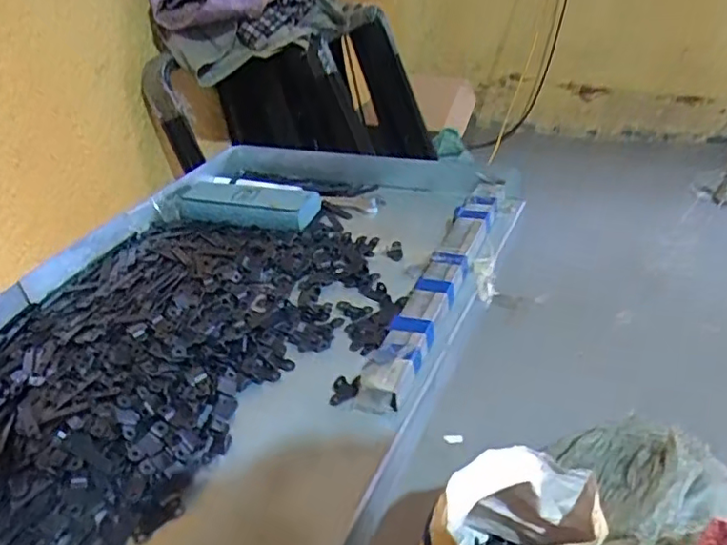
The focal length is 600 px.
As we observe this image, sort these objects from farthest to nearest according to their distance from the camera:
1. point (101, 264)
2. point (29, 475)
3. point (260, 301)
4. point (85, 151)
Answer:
point (85, 151), point (101, 264), point (260, 301), point (29, 475)

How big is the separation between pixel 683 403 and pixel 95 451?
5.272ft

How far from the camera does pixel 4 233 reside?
128.9 centimetres

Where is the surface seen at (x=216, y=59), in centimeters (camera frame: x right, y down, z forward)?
(-34.8, -50.6, 143.2)

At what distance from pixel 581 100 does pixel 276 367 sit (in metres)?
2.442

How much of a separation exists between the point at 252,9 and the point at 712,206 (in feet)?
5.564

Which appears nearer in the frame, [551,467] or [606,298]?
[551,467]

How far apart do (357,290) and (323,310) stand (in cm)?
4.3

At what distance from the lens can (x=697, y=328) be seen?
1633 mm

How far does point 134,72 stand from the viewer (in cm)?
144.7

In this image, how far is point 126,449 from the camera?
1.362ft

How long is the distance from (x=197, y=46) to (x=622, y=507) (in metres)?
1.321

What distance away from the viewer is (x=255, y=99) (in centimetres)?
164.1

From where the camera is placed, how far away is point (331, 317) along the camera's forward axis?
528 millimetres

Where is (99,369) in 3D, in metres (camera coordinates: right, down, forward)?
(-0.213, 0.078, 0.487)

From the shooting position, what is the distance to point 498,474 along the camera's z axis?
3.024ft

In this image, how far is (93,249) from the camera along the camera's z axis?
0.636 metres

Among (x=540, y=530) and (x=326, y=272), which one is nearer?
(x=326, y=272)

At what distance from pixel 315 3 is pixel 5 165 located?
79.7cm

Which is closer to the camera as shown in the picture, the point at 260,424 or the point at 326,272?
the point at 260,424

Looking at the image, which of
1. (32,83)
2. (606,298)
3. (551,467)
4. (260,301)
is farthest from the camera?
(606,298)

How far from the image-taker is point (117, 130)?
1.473 m

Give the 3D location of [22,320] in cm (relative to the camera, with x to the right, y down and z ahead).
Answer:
(-32.3, 4.6, 57.1)
